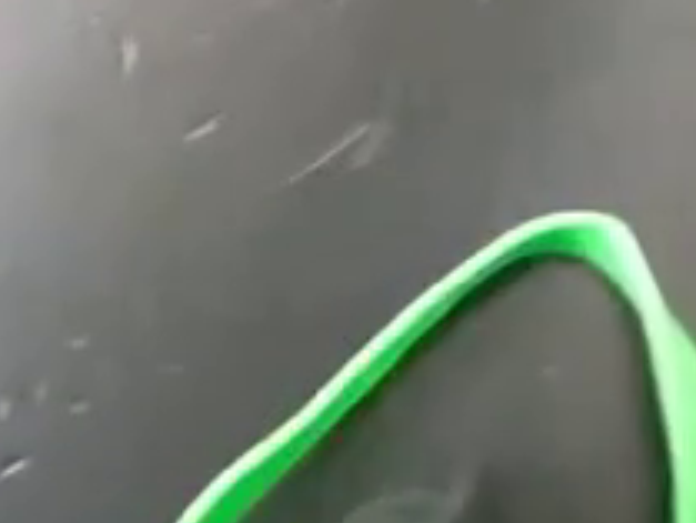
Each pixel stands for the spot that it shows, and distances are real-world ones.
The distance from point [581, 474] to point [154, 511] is 4.1 centimeters.
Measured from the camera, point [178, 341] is 11.4 centimeters away.
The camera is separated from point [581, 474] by 10.0 centimeters.
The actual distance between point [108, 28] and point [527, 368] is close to 6.1 centimeters.
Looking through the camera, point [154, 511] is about 10.9 centimeters away.
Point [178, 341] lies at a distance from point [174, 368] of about 0.3 centimeters.
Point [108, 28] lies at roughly 12.8 centimeters from the camera.
